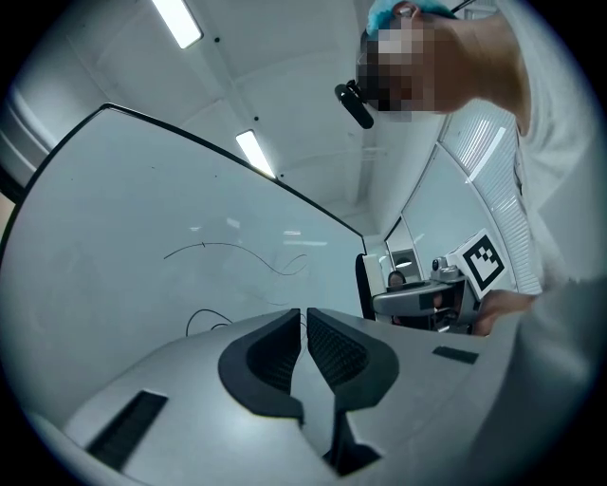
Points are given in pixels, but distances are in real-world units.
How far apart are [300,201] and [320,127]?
1820 millimetres

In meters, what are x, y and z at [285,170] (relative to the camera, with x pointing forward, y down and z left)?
(2.261, -1.212, 0.310)

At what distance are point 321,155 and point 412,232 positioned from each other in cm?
171.6

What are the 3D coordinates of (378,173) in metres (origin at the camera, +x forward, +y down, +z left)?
(2.161, -1.185, -1.298)

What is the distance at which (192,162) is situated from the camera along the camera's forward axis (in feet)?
0.830

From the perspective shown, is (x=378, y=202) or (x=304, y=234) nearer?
(x=304, y=234)

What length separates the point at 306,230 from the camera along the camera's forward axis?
47.4 centimetres

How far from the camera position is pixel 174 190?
21.1cm

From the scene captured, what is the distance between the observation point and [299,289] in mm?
358

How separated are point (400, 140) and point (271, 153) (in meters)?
1.771

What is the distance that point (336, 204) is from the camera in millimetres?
3217

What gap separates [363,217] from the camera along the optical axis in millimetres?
2976

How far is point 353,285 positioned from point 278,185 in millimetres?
493

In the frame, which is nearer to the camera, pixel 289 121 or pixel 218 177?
pixel 218 177

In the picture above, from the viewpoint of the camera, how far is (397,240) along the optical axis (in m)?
2.181

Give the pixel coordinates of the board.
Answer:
[114,248]

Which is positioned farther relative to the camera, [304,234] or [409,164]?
[409,164]

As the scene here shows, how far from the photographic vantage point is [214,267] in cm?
23.2
